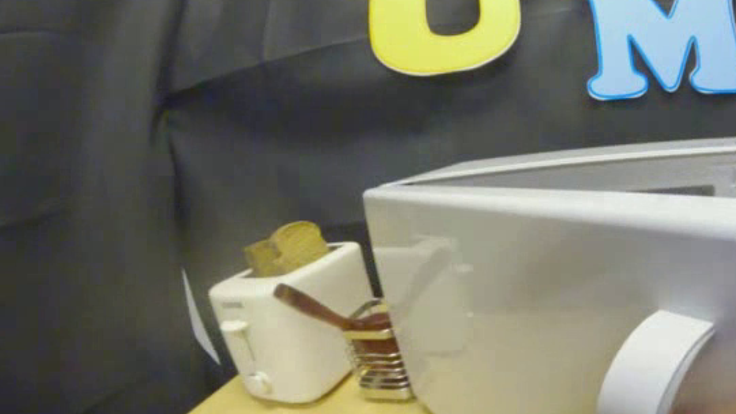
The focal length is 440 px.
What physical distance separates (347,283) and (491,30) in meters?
0.58

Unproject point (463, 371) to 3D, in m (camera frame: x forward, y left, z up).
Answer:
(0.280, -0.060, -0.130)

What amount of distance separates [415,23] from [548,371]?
79.5 cm

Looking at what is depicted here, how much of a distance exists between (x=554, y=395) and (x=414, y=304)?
0.562 ft

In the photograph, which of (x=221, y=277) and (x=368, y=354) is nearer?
(x=368, y=354)

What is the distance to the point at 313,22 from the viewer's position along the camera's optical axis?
856mm

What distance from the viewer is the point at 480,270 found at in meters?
0.22

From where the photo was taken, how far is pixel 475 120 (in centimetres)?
77.3

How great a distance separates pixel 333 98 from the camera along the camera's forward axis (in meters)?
0.84

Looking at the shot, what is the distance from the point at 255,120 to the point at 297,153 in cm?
13.0

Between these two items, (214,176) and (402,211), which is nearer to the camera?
(402,211)

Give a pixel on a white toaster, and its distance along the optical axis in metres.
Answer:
(272, 332), 0.484 metres

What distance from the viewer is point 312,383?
1.645ft

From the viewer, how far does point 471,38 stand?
76.6cm

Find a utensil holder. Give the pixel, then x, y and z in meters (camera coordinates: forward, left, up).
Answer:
(378, 360), at (0.479, -0.003, -0.197)

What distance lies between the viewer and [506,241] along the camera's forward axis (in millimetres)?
190

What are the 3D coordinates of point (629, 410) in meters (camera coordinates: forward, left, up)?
(0.095, -0.070, -0.068)

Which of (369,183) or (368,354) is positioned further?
(369,183)

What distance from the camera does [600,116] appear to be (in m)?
0.70
